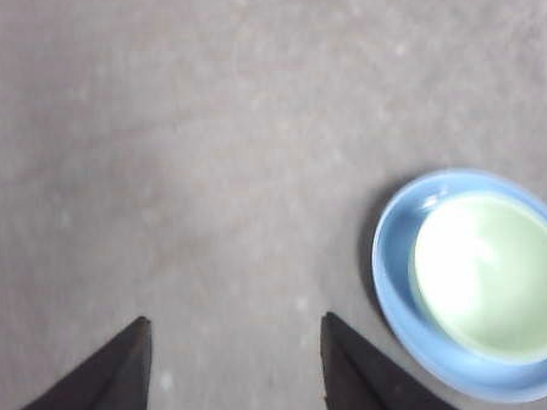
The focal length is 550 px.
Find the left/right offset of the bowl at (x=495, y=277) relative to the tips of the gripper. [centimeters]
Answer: From here, 23.0 cm right.
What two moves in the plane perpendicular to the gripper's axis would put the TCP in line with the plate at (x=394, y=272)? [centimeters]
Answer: Move 13.7 cm right and 16.2 cm down.
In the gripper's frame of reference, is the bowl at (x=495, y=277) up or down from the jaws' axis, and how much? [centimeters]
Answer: The gripper should go 17.2 cm down.
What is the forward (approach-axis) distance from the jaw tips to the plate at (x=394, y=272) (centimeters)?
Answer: 33.1 cm from the fingertips.
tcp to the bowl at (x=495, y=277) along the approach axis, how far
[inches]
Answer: About 13.4 in, forward only.
